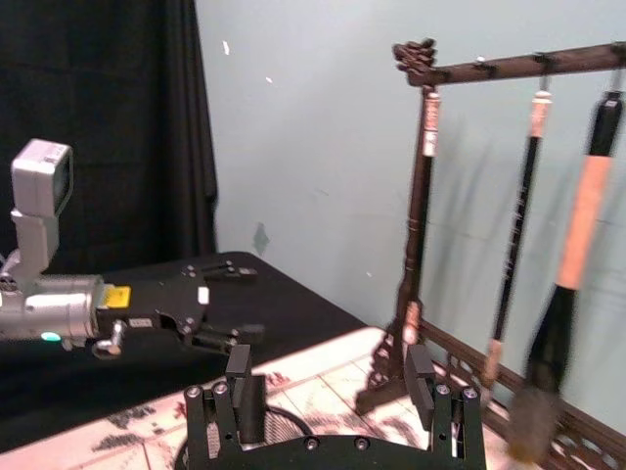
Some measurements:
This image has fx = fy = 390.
Point (111, 186) appears at a camera distance of 0.887 m.
The image puts point (539, 373) at a depth of 0.253 m.
Measured from the camera, point (135, 342) is 0.515 m away.
